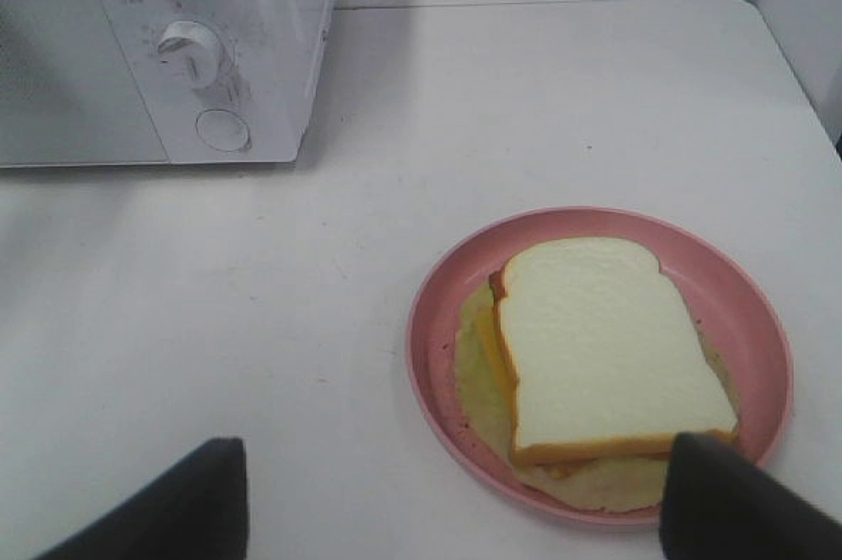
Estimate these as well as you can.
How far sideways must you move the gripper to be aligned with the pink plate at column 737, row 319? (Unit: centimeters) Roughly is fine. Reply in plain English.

Roughly 17 centimeters right.

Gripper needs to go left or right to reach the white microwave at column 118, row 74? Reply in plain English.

The answer is left.

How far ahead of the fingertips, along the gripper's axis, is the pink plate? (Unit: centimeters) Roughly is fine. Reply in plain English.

28 centimeters from the fingertips.

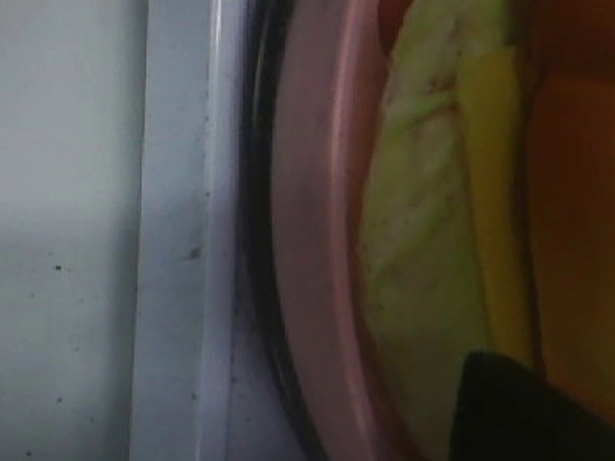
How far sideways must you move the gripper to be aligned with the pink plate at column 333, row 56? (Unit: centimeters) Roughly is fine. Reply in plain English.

Roughly 2 centimeters right.

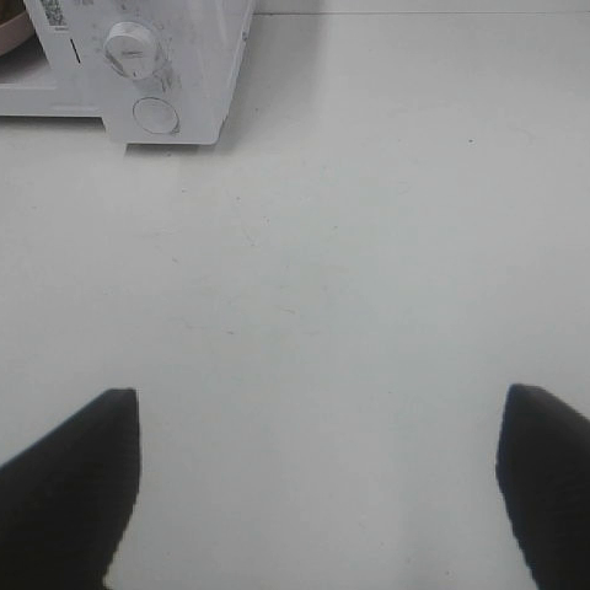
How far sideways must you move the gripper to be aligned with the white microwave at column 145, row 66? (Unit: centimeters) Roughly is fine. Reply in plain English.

Roughly 12 centimeters left.

